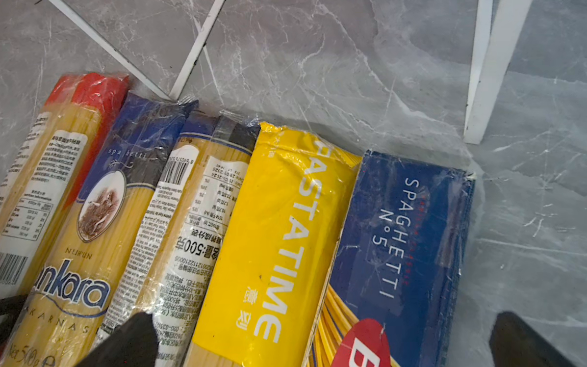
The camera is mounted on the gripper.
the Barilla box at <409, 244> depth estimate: 19.2 cm
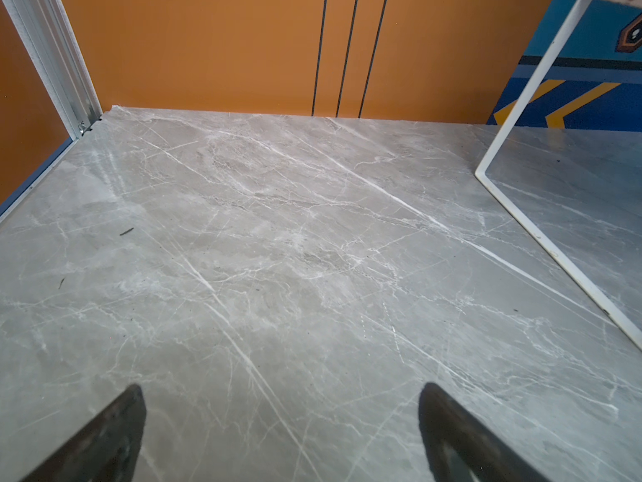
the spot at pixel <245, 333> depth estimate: 18.0 cm
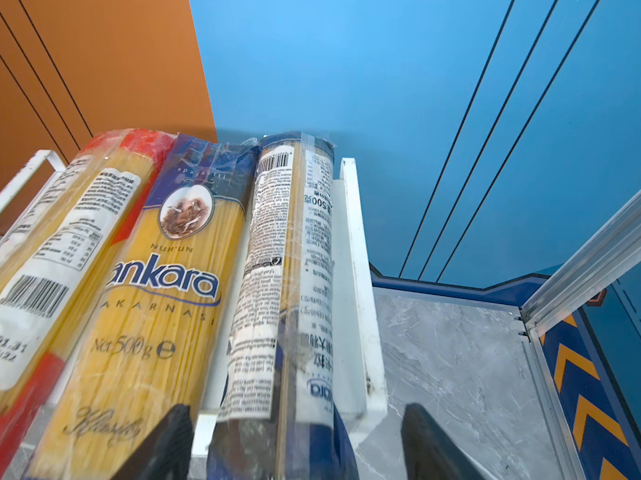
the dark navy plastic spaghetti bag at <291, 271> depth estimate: 19.4 cm
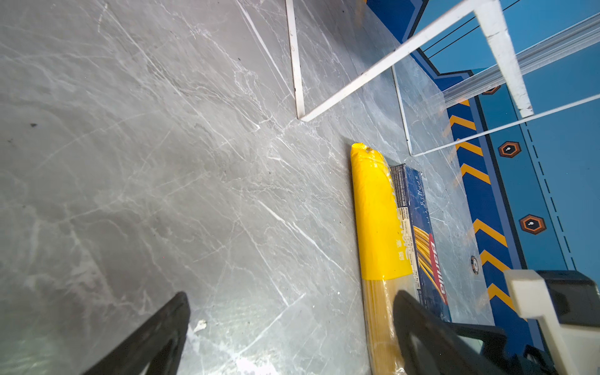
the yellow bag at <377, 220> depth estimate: 24.2 cm
